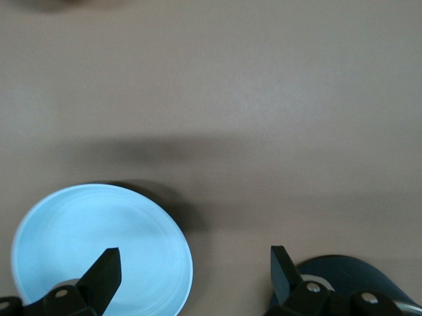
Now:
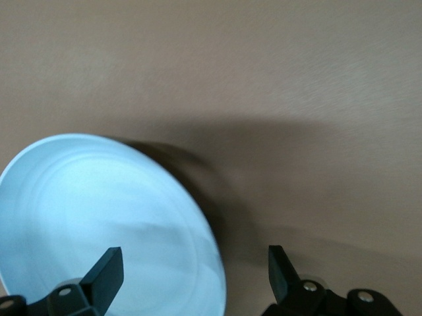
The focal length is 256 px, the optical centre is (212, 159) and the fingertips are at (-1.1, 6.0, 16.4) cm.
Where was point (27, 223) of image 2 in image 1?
[40, 255]
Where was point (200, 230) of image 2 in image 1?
[166, 222]
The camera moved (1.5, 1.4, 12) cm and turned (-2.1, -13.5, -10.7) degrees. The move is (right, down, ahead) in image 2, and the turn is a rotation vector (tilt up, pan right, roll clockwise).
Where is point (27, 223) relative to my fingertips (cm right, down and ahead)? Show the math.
In image 1: (40, 255)
Lens distortion: small
With the camera's turn undone = (40, 255) rotated by (2.1, 13.5, 10.7) degrees = (106, 210)
Shift in x = 106 - 27 = 79 px
Pixels from centre = 106 - 212 = -106 px
Depth = (focal length × move right - pixels from centre × move ahead) / shift = (256 × 1.5 - (-106) × 12) / 79 = (384 - (-1272)) / 79 = 1656 / 79 = 21.0 cm
Right of the camera ≈ -15.4 cm
Down from the camera ≈ 5.3 cm
From the fingertips = (right, down, depth) - fingertips = (-15.4, 5.3, 21.0) - (-1.1, 6.0, 16.4) = (-14.3, -0.7, 4.6) cm
If I closed now, would that point be between the fingertips? no
